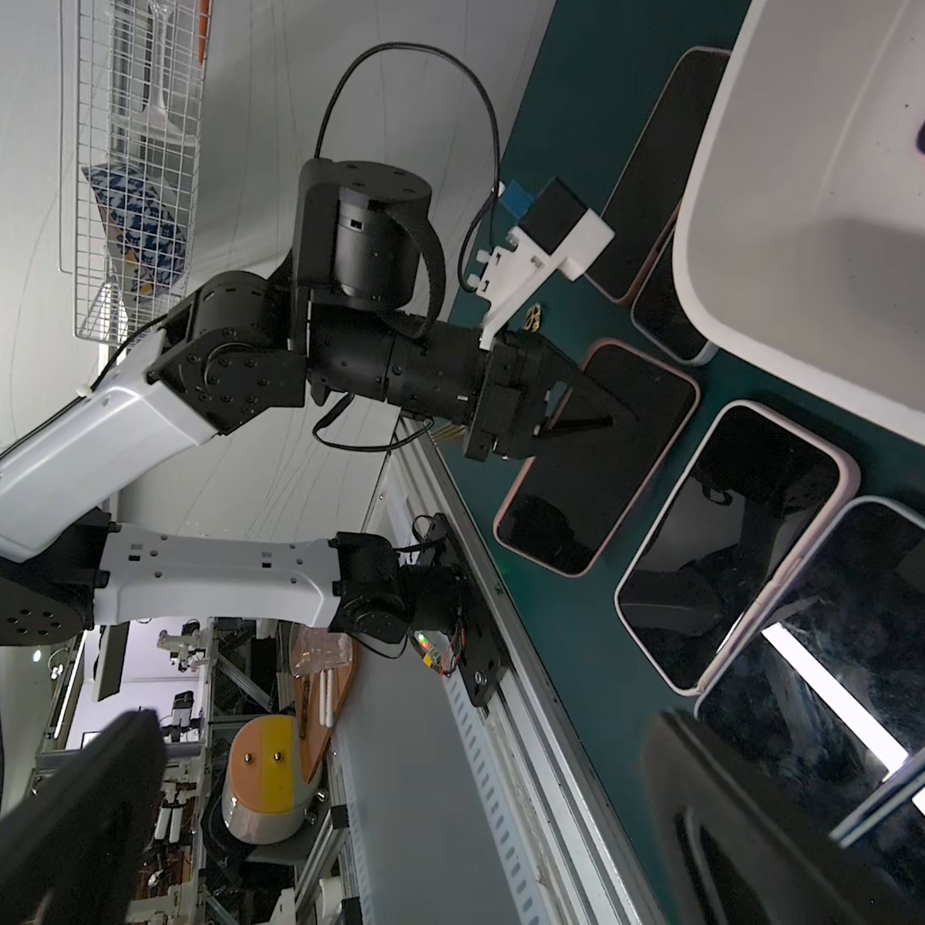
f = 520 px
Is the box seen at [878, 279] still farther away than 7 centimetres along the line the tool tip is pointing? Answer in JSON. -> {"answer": true}
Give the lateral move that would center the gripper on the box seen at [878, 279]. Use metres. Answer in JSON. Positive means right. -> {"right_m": 0.220}
